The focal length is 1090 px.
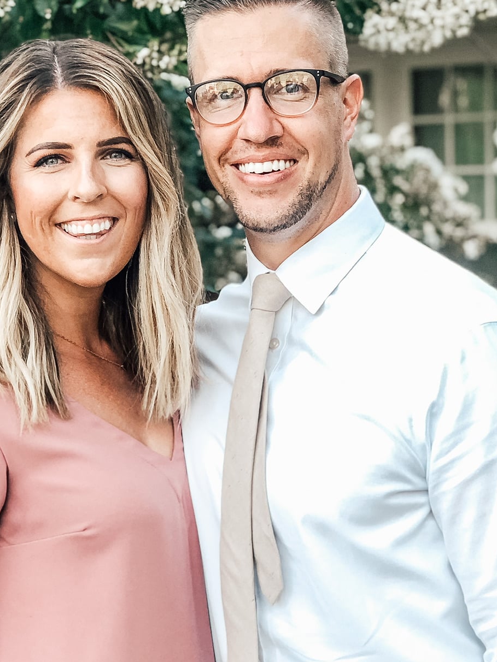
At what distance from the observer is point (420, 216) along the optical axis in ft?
14.0

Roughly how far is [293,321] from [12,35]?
1.35m

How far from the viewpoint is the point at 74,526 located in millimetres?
1819

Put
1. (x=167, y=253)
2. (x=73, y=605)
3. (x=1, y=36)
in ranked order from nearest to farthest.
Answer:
(x=73, y=605) < (x=167, y=253) < (x=1, y=36)

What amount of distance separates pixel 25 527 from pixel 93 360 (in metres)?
0.44

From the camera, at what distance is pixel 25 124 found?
2.02 m

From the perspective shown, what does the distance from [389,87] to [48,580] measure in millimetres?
5910

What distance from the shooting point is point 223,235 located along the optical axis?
357cm

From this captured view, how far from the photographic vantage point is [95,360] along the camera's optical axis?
2.16 meters

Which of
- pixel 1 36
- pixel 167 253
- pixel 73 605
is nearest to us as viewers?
pixel 73 605

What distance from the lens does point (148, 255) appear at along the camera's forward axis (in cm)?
221

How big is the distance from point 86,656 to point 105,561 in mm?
161

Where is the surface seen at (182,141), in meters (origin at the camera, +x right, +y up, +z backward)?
(-0.18, 0.52, -3.04)

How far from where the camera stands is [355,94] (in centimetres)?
213

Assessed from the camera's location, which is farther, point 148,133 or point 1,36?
point 1,36

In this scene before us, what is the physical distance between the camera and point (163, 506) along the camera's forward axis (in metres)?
1.93

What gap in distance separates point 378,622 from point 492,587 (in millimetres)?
210

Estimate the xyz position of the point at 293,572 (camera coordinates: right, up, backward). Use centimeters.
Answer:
(8, -41, -186)

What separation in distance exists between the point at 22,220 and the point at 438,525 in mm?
933

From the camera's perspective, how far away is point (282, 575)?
1.87 metres

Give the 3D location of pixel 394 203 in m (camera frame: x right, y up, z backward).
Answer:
(0.55, 0.48, -4.16)

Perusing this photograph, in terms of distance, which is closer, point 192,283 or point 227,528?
point 227,528

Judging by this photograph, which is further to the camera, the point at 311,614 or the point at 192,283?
the point at 192,283
